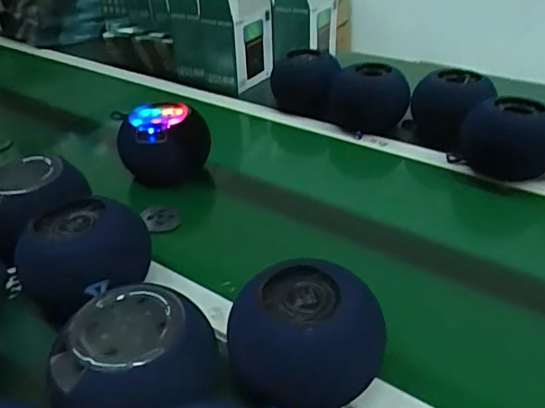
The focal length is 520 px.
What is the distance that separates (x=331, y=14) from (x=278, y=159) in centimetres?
34.1

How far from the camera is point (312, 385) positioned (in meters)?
0.434

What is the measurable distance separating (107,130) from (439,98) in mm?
633

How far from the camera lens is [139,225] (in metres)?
0.613

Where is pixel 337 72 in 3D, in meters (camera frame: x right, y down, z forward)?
(0.110, -0.222, 0.885)

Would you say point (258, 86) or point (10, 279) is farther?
point (258, 86)

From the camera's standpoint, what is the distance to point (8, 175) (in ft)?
2.046

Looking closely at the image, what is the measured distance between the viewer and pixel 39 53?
145.3cm

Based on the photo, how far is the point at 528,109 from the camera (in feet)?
2.405

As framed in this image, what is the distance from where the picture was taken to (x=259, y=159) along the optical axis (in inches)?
49.90

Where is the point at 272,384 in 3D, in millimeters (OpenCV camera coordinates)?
(0, 149, 432)

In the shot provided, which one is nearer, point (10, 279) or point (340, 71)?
point (10, 279)

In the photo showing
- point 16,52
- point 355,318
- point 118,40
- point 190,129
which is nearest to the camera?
point 355,318

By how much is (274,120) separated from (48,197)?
0.484m

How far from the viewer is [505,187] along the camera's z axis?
781 millimetres

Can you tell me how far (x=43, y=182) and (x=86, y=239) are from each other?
0.087m

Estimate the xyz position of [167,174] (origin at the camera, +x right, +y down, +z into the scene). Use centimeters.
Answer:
(-16.1, -4.6, 80.4)

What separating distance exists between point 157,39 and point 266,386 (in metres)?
0.929

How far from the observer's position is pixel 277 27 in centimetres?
110.4

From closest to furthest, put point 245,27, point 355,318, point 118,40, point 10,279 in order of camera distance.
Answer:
point 355,318
point 10,279
point 245,27
point 118,40

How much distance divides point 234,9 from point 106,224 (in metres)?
0.556

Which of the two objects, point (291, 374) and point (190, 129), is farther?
point (190, 129)

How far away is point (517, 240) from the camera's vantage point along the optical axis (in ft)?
2.760
